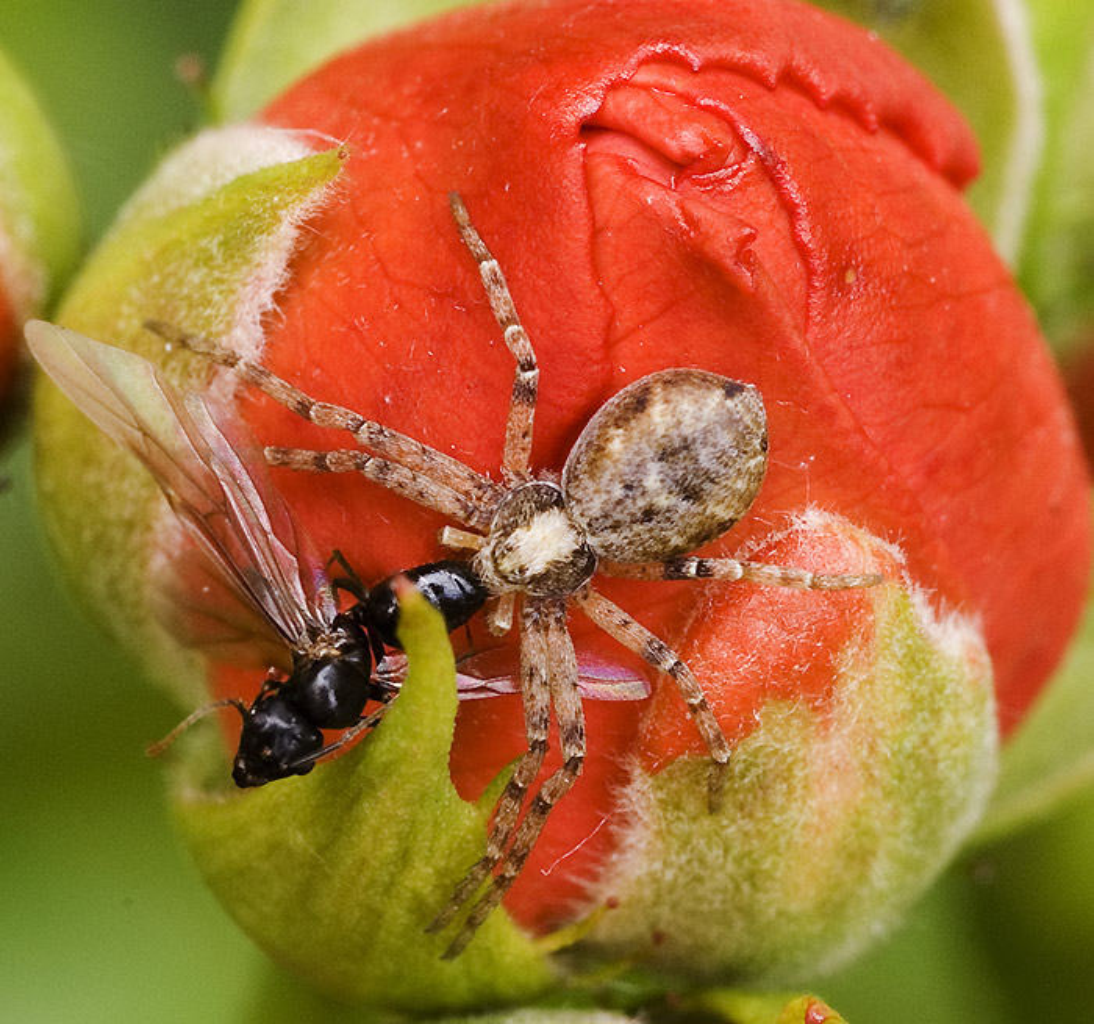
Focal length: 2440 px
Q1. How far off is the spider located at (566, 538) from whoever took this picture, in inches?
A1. 1.5

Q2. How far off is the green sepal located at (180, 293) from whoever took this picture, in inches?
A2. 1.5

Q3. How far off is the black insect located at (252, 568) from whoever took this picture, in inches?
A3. 1.5

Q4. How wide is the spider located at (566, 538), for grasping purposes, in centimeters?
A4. 1.0

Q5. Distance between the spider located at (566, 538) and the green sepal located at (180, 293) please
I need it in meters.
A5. 0.007

